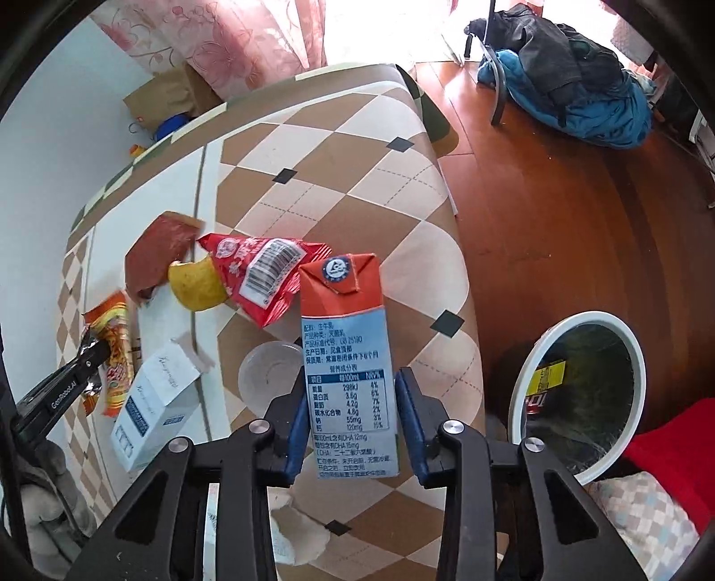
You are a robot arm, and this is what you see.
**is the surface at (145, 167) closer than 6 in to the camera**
no

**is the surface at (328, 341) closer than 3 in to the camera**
no

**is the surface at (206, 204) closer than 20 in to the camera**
yes

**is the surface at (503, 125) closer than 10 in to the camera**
no

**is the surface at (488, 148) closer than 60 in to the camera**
yes

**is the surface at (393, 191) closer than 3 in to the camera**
no

